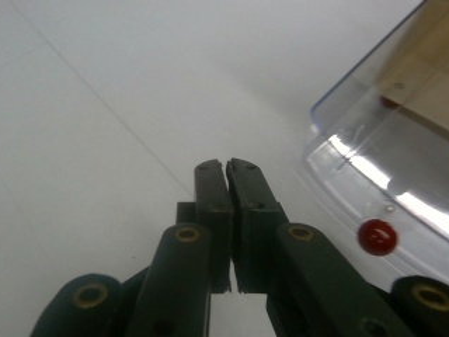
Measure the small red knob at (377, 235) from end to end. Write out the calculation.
Physical size ≈ 1.7 cm
Edge pixels: (377, 219), (377, 254)
Apparent size = 254 − 219 = 35 px
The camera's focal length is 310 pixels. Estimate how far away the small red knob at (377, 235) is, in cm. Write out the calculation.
Depth = focal length × physical size / apparent size = 310 × 1.7 / 35 = 15.1 cm
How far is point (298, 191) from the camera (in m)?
0.193
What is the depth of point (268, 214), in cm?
7.6
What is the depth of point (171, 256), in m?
0.064
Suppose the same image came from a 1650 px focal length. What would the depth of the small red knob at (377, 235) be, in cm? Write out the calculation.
Depth = focal length × physical size / apparent size = 1650 × 1.7 / 35 = 80.1 cm
